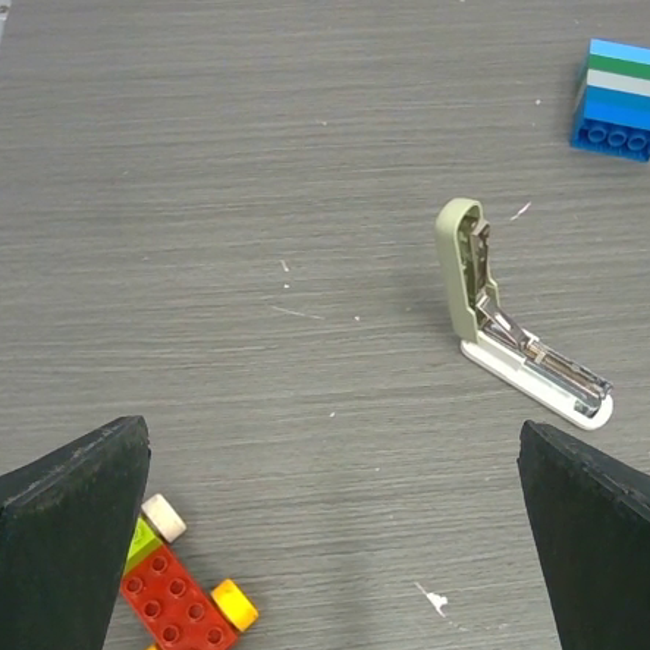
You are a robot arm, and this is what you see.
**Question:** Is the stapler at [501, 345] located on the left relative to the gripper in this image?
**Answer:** no

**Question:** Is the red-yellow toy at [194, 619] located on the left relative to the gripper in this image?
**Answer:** yes

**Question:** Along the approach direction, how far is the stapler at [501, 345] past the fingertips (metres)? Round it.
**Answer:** The stapler at [501, 345]: 0.18 metres.

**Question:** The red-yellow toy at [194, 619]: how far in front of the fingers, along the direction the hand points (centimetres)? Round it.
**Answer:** Something like 2 centimetres.

